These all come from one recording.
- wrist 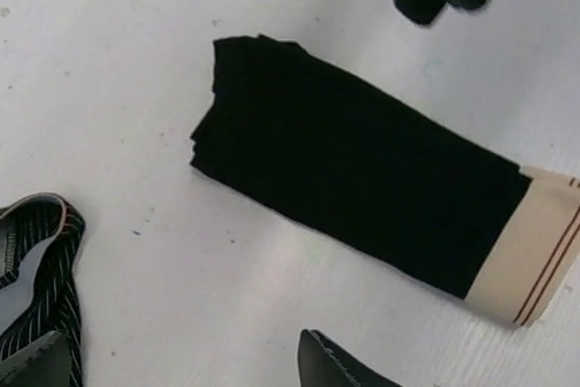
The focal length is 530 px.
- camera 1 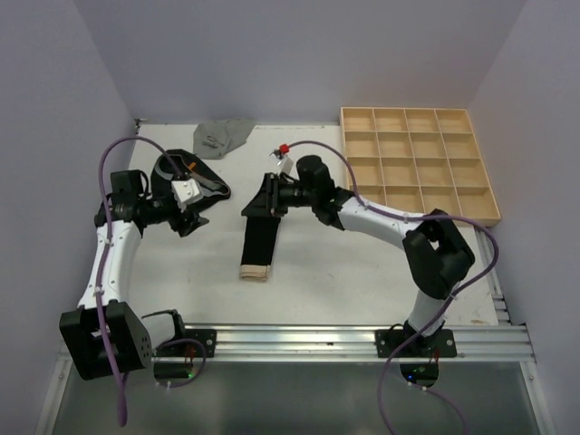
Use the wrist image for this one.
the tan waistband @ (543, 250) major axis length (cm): 8.4
